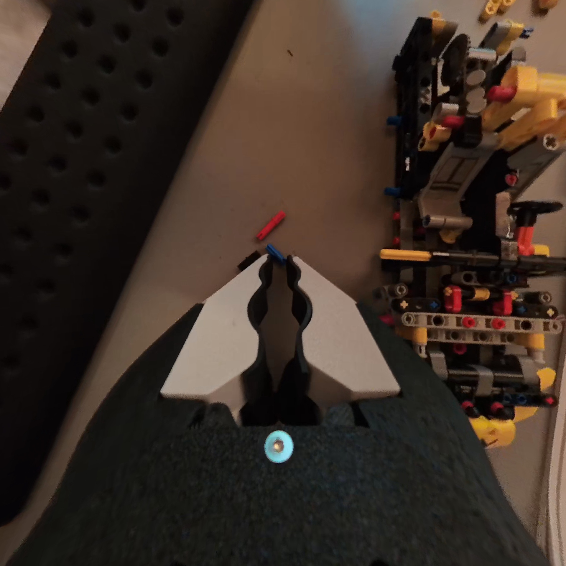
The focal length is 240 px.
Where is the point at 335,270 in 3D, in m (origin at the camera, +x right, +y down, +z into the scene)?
(0.034, -0.008, 0.155)

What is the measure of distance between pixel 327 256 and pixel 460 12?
203 mm

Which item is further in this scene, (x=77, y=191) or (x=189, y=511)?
(x=77, y=191)

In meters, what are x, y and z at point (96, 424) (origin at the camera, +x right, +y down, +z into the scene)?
(-0.045, 0.034, 0.057)

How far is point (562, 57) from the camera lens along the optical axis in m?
0.17

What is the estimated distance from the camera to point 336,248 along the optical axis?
15.6 cm

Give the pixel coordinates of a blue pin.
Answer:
(275, 253)

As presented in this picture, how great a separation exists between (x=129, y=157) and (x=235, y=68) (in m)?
0.10

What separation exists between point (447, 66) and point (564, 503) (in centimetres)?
27.9

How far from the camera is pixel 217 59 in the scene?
153mm

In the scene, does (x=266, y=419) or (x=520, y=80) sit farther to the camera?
(x=266, y=419)

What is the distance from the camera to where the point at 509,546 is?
4.0 cm

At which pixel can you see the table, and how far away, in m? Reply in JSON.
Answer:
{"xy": [306, 138], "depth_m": 0.160}

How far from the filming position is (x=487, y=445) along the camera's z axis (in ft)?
0.40

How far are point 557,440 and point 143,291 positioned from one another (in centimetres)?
27.5

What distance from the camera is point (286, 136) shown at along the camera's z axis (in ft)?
0.53

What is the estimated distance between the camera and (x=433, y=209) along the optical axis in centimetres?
14.0

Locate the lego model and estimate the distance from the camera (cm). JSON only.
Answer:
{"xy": [478, 214], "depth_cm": 13.2}

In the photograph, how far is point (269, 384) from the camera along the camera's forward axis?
148mm

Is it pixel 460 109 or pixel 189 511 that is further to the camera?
pixel 460 109
